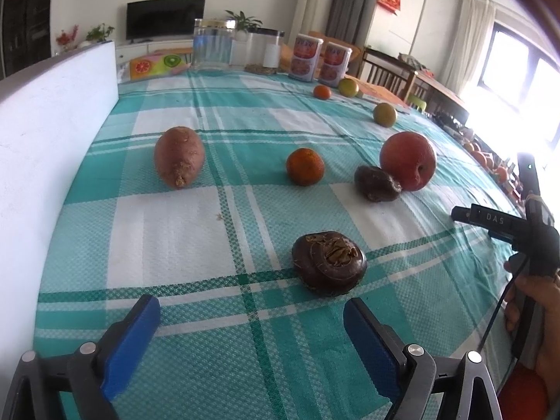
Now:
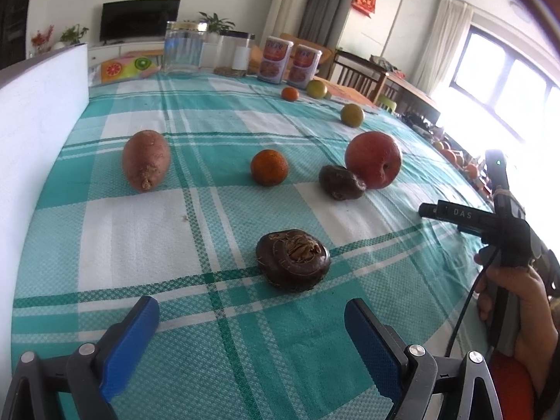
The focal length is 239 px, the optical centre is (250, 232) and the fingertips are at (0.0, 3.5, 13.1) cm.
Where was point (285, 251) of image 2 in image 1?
[323, 254]
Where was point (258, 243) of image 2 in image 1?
[294, 244]
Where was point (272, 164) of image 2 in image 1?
[308, 164]
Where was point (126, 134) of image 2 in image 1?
[158, 130]
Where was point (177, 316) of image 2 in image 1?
[209, 317]
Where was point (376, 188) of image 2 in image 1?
[411, 190]
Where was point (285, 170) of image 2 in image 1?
[322, 170]
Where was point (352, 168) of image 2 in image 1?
[387, 169]
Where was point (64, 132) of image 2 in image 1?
[93, 128]
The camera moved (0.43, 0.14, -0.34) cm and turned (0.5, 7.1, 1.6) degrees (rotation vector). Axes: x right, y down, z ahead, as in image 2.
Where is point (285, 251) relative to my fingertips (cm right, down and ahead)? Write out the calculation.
Match in image 1: (323, 254)
Lens distortion: small
Corrected for the turn = (323, 254) rotated by (-0.5, -7.1, -1.6) degrees = (292, 254)
Shift in x = 292 - 285 = 7 px, too small to triangulate
Estimated depth: about 13.5 cm
Right of the camera = (x - centre x) * depth / focal length = (285 - 250) * 13.5 / 239 = 2.0 cm
Down from the camera = (y - centre y) * depth / focal length = (251 - 232) * 13.5 / 239 = 1.1 cm
Offset = (right, down, depth) - fingertips = (2.0, 1.1, 13.5) - (0.0, 3.5, 13.1) = (2.0, -2.4, 0.4) cm
Would closing now pinch that exact spot? no
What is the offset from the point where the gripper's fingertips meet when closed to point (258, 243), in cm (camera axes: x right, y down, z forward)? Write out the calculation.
Match in image 1: (294, 244)
Lens distortion: small
Corrected for the turn = (294, 244) rotated by (-0.5, -7.1, -1.6) degrees = (264, 245)
Shift in x = 264 - 258 = 6 px, too small to triangulate
Estimated depth: about 14.6 cm
Right of the camera = (x - centre x) * depth / focal length = (258 - 250) * 14.6 / 239 = 0.5 cm
Down from the camera = (y - centre y) * depth / focal length = (243 - 232) * 14.6 / 239 = 0.7 cm
Offset = (right, down, depth) - fingertips = (0.5, 0.7, 14.6) - (0.0, 3.5, 13.1) = (0.5, -2.8, 1.5) cm
Would closing now pinch that exact spot? no
